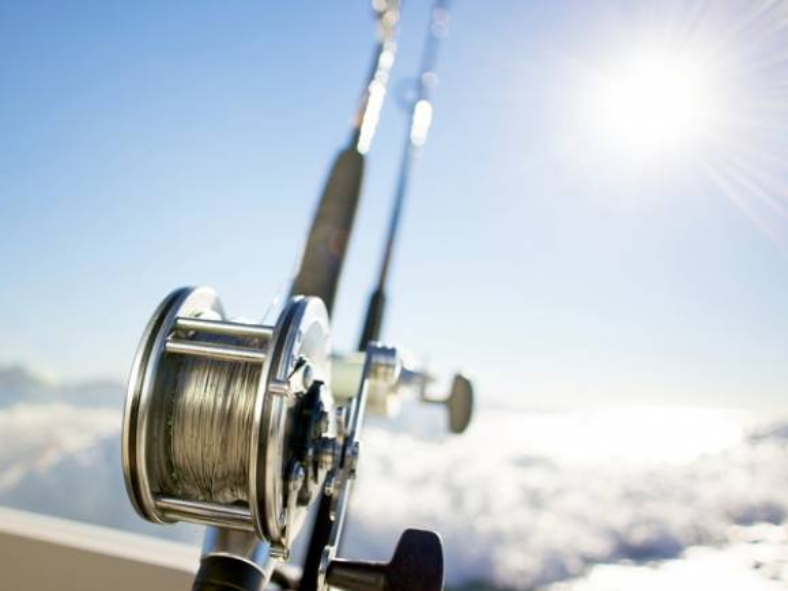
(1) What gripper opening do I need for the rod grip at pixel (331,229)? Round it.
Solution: 3 centimetres
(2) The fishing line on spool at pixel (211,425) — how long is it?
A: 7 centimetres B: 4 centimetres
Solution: A
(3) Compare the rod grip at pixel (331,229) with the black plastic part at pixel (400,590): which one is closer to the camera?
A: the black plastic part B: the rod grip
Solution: A
